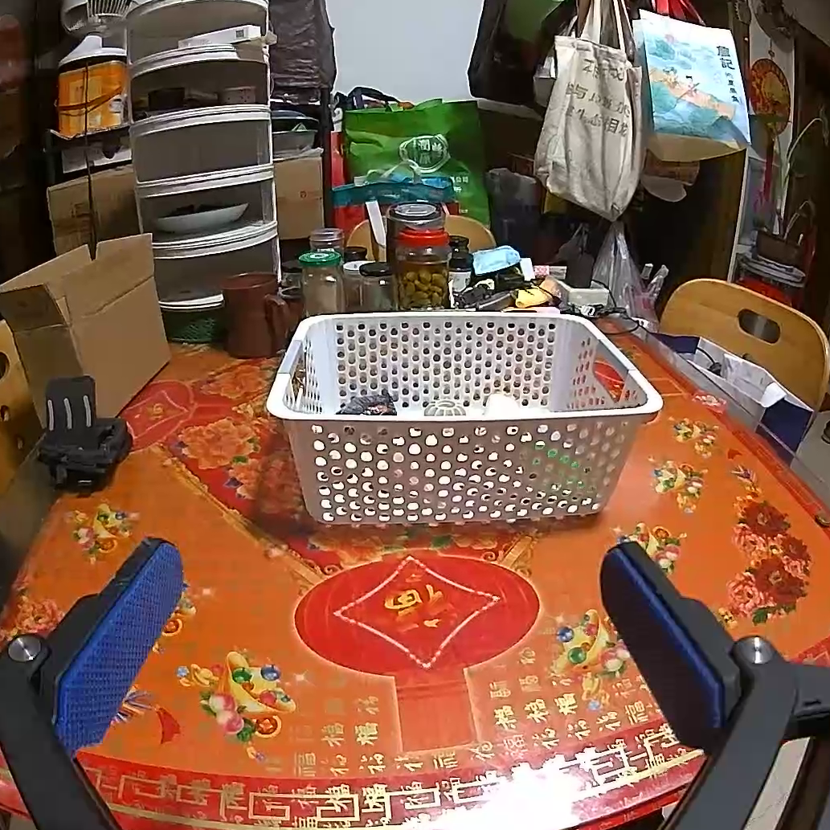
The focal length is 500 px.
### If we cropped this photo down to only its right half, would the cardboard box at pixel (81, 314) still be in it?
No

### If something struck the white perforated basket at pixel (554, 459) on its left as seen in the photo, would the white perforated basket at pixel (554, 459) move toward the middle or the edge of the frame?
The edge

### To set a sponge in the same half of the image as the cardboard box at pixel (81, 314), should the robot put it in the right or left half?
Left

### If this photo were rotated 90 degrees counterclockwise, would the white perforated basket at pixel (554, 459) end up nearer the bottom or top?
Top

